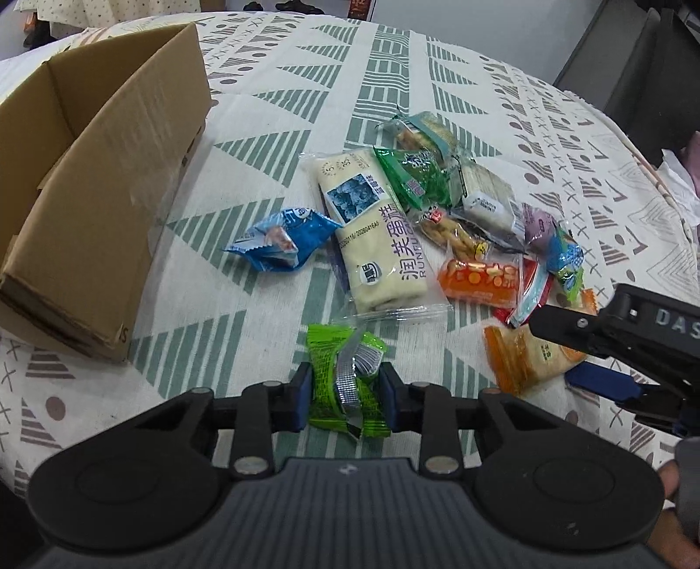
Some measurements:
Give a pixel on a lime-green packet, and its distance along the optical axis in cm.
column 346, row 381, 13.0 cm
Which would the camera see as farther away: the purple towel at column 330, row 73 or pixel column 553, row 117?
Not in the image.
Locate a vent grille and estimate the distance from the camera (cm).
Can't see any vent grille.
